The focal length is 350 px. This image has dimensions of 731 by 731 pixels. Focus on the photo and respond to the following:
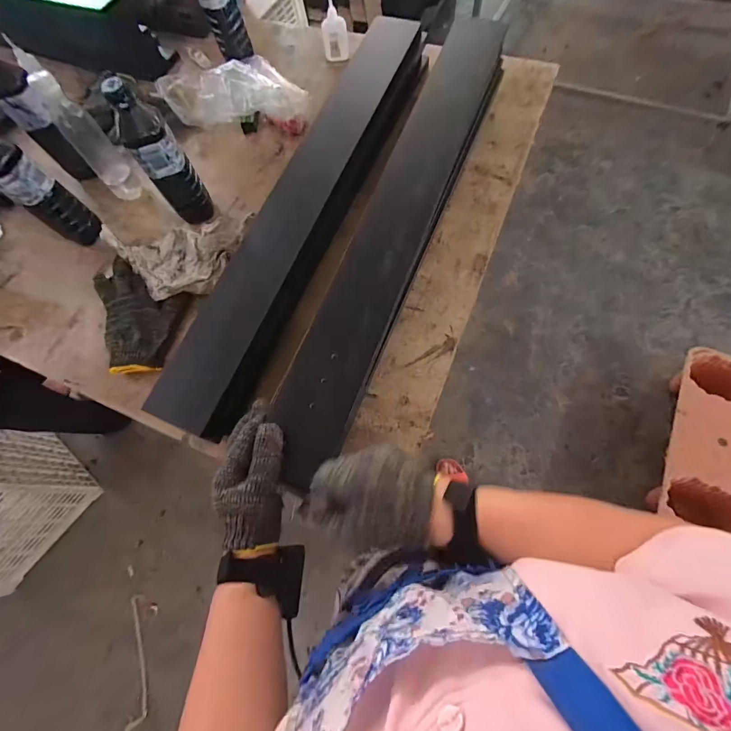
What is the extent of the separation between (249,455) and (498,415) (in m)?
0.99

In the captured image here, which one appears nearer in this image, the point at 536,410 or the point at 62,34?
the point at 62,34

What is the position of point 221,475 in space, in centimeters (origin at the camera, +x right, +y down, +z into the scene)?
(-14.9, 11.5, 36.4)

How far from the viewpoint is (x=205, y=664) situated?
28.7 centimetres

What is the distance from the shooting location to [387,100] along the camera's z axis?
590 mm

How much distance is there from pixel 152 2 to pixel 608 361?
1.55m

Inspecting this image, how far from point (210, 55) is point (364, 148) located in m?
0.48

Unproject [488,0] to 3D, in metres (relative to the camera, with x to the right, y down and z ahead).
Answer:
(0.697, -2.062, 1.978)

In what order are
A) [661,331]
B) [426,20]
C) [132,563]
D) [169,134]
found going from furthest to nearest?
[426,20] > [661,331] > [132,563] > [169,134]

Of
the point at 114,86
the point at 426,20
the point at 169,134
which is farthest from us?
the point at 426,20

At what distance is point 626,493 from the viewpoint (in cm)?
105.1

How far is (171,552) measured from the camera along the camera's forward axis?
1.15m

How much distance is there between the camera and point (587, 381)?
120.6 centimetres

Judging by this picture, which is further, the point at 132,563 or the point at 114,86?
the point at 132,563

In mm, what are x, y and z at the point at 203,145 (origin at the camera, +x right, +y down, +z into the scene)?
(-308, -418, 665)

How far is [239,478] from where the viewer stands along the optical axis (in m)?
0.36

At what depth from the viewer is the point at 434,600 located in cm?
23.1

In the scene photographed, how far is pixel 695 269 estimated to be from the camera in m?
1.28

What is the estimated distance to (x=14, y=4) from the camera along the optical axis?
727 mm

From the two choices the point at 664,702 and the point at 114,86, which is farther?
the point at 114,86

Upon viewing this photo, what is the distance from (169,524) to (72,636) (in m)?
0.34

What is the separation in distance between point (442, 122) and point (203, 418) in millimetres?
510

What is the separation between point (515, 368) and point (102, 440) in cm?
150.2
